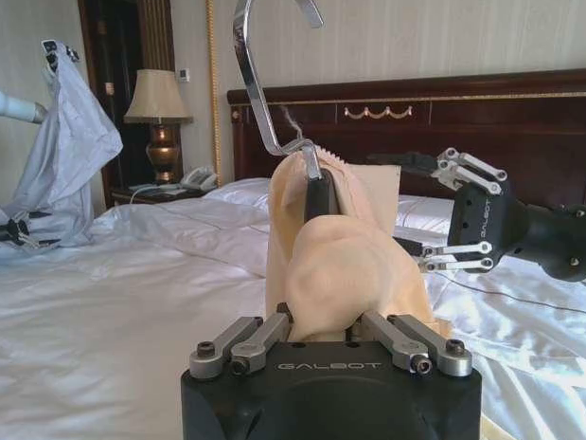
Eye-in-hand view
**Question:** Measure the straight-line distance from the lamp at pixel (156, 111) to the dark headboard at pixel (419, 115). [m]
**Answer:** 1.58 metres

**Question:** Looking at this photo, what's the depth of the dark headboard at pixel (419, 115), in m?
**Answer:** 1.71 metres

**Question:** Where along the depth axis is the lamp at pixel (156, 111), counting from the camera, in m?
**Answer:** 2.34 metres

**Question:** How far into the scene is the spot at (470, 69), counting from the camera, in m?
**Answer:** 1.60 metres

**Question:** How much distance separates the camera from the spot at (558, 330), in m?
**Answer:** 0.68 metres

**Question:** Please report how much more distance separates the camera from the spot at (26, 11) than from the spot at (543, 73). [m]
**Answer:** 1.48 metres

